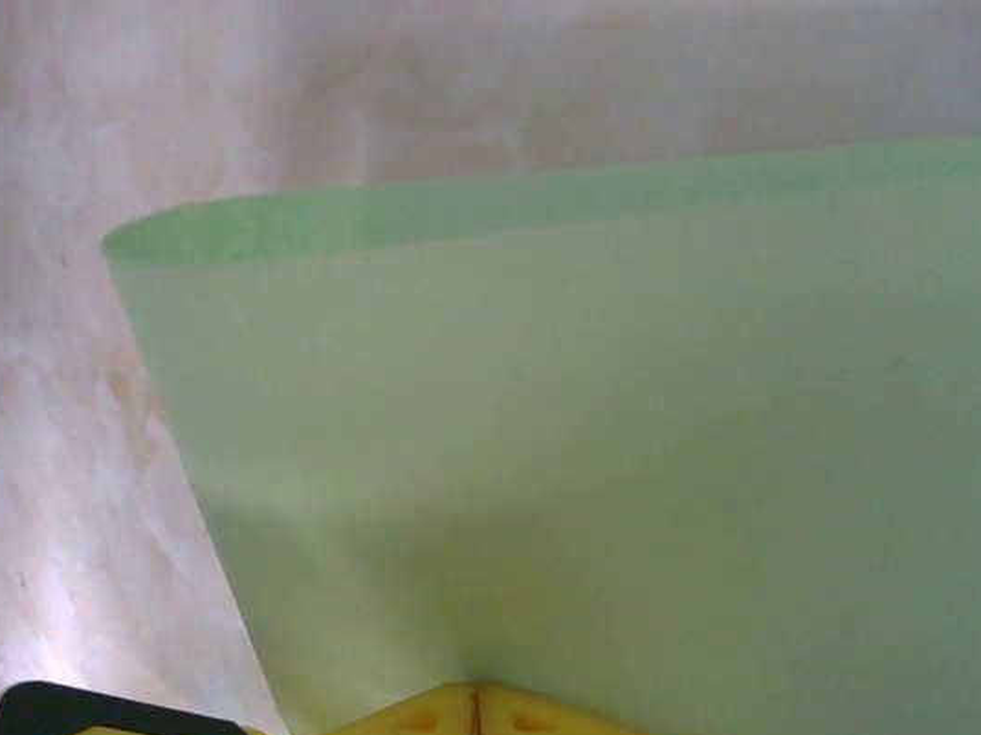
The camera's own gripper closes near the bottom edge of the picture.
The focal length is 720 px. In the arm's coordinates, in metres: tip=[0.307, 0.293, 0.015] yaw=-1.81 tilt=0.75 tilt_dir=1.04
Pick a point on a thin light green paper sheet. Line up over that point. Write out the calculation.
Thin light green paper sheet: pixel (679, 449)
Where the gripper would land: (496, 707)
Error right in the image ≈ 0.025 m
Error up in the image ≈ 0.040 m
Image right, in the arm's axes = (cos(yaw), sin(yaw)) = (cos(-1.81), sin(-1.81)) = (-0.237, -0.972)
Image up, in the arm's axes = (-sin(yaw), cos(yaw)) = (0.972, -0.237)
Move = error right × image right + error up × image up = 0.025 × (-0.237, -0.972) + 0.040 × (0.972, -0.237) = (0.033, -0.034) m
New position = tip + move = (0.307, 0.293) + (0.033, -0.034) = (0.340, 0.259) m
Length of the move = √(0.033² + (-0.034)²) = 0.047 m
Lined up already (within 0.02 m)? 0.047 ≥ 0.02, so no
